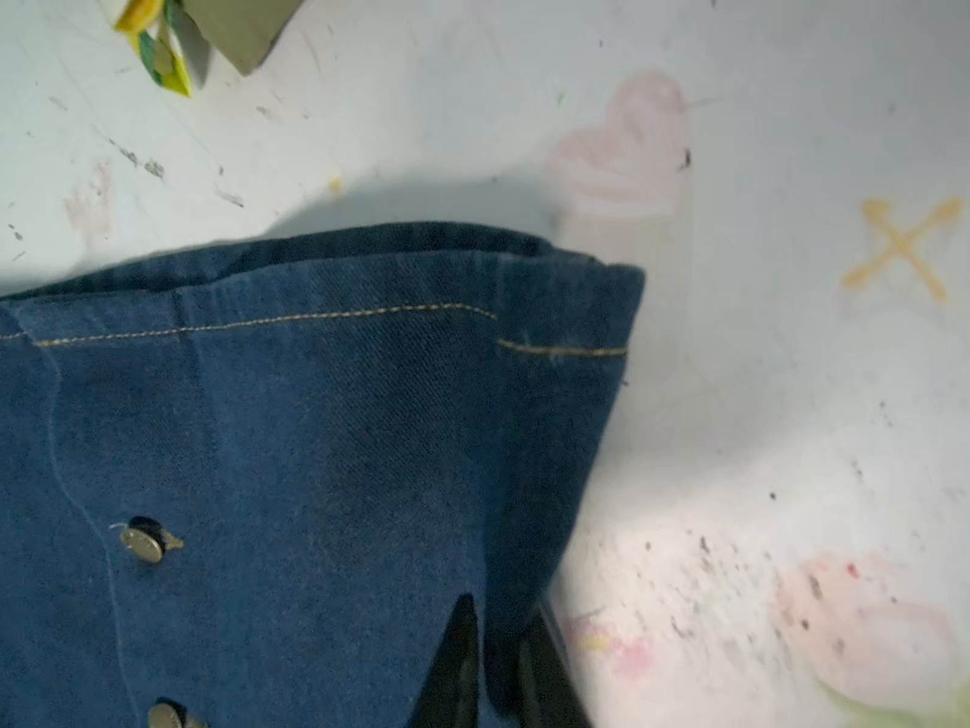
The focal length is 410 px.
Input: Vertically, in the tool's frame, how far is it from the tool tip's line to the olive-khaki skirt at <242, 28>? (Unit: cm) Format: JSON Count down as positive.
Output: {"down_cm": -11.9}
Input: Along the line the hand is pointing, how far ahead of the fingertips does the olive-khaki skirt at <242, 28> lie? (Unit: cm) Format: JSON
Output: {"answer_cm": 8.7}
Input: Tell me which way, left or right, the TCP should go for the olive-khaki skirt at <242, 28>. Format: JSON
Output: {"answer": "left"}
